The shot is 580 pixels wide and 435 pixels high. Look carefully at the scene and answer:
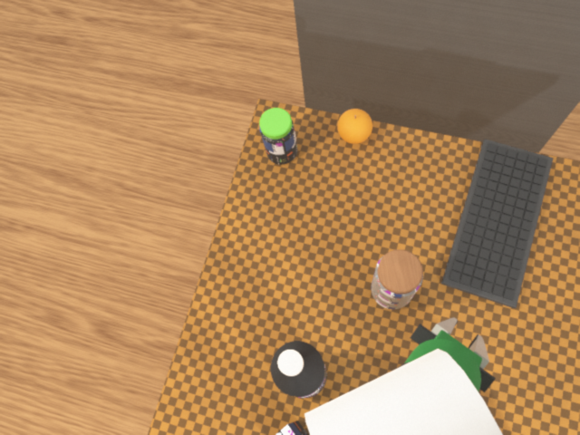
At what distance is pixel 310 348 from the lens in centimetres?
74.1

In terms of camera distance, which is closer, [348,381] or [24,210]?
[348,381]

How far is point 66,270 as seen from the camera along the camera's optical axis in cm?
167.4

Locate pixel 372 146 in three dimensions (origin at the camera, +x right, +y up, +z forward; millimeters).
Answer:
(163, 142, 1054)

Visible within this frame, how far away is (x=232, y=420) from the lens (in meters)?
0.907

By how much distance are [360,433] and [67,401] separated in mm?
1433

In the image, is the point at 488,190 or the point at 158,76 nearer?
the point at 488,190

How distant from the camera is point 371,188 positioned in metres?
1.024

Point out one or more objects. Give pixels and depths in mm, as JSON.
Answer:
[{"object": "keyboard", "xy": [497, 223], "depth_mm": 966}, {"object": "jar", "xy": [278, 136], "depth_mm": 946}, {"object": "bottle", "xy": [295, 366], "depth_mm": 636}]

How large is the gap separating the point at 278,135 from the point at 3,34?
1606 mm

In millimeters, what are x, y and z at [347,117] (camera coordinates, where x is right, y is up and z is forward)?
(110, 191, 1012)

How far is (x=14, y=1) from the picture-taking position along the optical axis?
2060 mm

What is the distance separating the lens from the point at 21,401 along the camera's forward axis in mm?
1552

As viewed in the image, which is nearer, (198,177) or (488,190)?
(488,190)

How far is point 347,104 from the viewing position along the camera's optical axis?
1618 millimetres

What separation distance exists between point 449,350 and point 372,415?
0.154 m

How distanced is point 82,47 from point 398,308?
1.609 meters

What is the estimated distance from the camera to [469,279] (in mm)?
934
